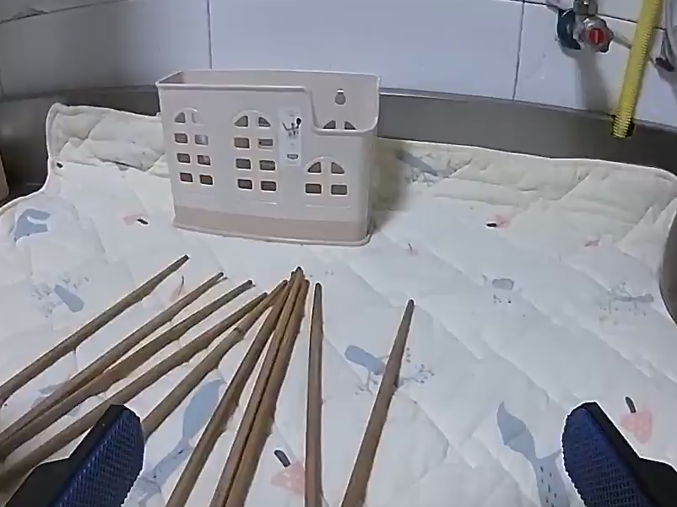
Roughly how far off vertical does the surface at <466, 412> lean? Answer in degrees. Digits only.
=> 90
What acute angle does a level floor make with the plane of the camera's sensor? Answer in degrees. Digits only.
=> 59
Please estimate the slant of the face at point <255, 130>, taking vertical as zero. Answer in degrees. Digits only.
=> 3
